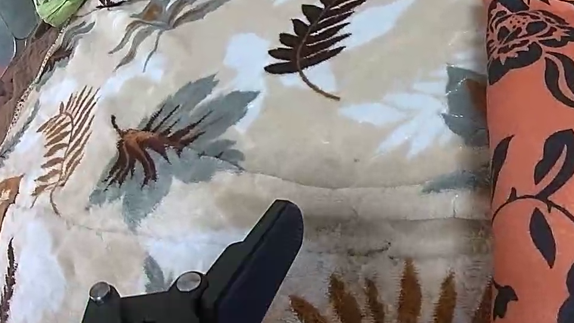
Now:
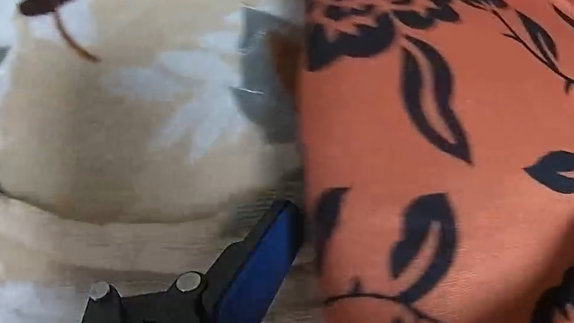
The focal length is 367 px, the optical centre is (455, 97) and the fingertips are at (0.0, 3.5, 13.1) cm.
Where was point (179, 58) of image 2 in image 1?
[401, 97]
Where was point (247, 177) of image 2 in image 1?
[452, 164]
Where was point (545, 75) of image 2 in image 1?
out of view
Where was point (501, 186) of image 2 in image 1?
out of view
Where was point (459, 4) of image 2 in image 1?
out of view
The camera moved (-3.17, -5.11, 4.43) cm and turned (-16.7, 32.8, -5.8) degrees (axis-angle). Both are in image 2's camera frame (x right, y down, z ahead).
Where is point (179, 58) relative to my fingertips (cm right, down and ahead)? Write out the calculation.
Same point in image 1: (401, 97)
Lens distortion: too large to triangulate
Estimated depth ≈ 11.5 cm
Right of the camera ≈ -11.0 cm
Down from the camera ≈ -1.6 cm
From the fingertips = (right, down, depth) − fingertips = (-11.0, -1.6, 11.5) − (0.0, 3.5, 13.1) = (-11.0, -5.1, -1.6) cm
Between the fingers? no
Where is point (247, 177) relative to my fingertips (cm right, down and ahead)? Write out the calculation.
Same point in image 1: (452, 164)
Lens distortion: noticeable, but triangulation still works here
Without the rotation = (452, 164) rotated by (16.7, -32.8, 5.8) degrees = (212, 42)
Shift in y = 42 − 177 = -135 px
Pixels from centre = 42 − 97 = -55 px
Depth = (focal length × move down − pixels from centre × move ahead) ÷ shift = (367 × (-5.11) − (-55) × 4.43) ÷ (-135) = (-1875.37 − (-243.65)) ÷ (-135) = -1631.72 ÷ (-135) = 12.1 cm
Right of the camera ≈ -7.9 cm
Down from the camera ≈ 3.0 cm
From the fingertips = (right, down, depth) − fingertips = (-7.9, 3.0, 12.1) − (0.0, 3.5, 13.1) = (-7.9, -0.5, -1.0) cm
Between the fingers? no
